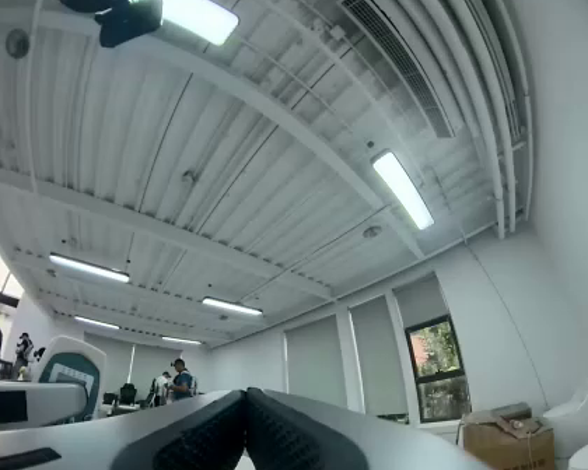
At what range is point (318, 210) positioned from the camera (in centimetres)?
273.0

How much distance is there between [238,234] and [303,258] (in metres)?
0.992

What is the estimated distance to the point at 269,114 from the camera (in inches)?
62.34

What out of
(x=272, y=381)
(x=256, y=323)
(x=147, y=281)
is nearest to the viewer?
(x=147, y=281)

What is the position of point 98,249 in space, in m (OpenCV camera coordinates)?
(-3.116, 0.068, 2.529)

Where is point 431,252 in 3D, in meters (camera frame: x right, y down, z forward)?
(2.276, 0.193, 3.340)

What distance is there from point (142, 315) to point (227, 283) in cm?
330.1

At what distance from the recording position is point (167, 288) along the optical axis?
3680mm

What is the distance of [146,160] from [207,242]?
4.414 ft

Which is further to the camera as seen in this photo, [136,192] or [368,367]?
[368,367]

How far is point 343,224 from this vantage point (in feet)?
9.778

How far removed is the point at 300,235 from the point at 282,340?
344.5cm

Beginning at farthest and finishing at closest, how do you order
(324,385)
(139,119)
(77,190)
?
(324,385)
(77,190)
(139,119)

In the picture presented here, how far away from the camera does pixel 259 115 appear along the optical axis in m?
1.790

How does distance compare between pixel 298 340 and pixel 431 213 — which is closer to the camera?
pixel 431 213

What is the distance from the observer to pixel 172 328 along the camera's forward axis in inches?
199.95

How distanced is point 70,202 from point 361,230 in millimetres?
3817

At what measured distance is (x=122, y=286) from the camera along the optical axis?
10.797 ft

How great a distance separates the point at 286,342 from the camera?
5.079 metres

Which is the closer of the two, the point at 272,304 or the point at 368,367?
the point at 368,367

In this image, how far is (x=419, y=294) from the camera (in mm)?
3584

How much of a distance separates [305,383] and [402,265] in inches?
130.20

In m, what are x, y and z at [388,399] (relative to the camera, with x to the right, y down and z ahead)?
(1.846, 2.744, 2.983)
